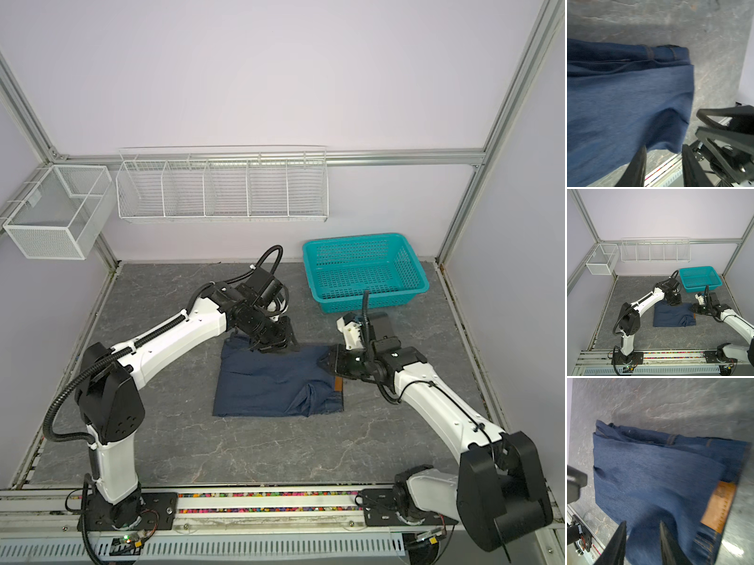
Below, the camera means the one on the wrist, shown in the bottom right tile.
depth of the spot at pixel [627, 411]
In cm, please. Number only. 26.0
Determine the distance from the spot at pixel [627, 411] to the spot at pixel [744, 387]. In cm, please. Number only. 22.4
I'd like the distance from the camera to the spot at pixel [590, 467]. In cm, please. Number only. 36.4
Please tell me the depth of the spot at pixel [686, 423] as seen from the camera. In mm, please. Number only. 192
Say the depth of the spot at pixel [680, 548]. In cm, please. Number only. 6.9
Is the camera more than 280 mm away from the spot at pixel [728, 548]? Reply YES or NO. NO
